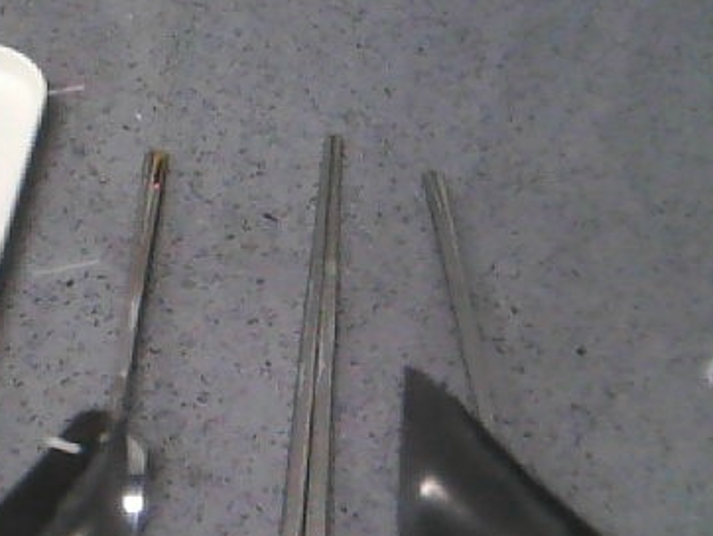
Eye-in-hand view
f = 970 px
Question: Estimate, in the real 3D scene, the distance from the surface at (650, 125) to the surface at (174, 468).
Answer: 10.6 inches

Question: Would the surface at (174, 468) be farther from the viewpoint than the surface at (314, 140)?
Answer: no

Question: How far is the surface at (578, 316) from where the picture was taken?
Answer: 14.7 inches

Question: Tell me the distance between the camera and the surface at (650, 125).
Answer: 17.8 inches

